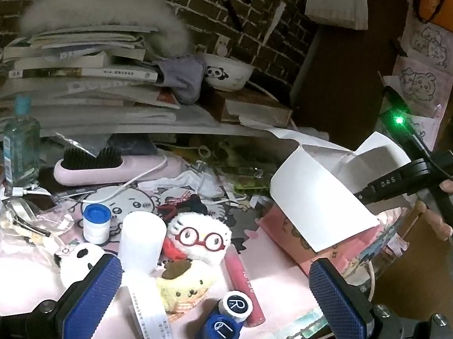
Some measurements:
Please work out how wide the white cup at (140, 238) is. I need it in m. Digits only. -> 0.037
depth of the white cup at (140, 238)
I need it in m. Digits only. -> 0.189
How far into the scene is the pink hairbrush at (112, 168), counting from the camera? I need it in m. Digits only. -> 0.296
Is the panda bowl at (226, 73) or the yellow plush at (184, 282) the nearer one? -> yellow plush
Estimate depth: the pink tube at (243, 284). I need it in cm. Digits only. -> 23.3
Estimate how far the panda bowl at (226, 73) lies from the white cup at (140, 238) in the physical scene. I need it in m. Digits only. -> 0.342
